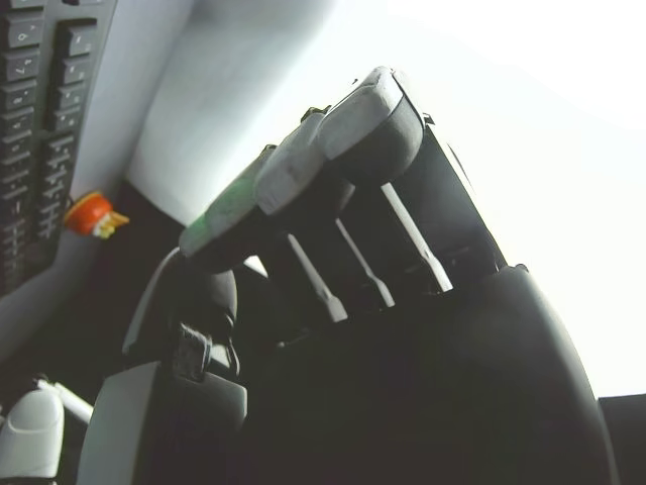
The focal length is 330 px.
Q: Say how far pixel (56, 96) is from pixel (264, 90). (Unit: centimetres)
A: 24.0
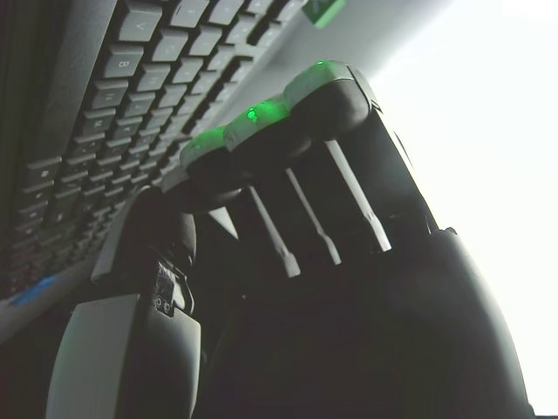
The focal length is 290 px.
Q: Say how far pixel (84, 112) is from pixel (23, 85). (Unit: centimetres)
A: 2.6
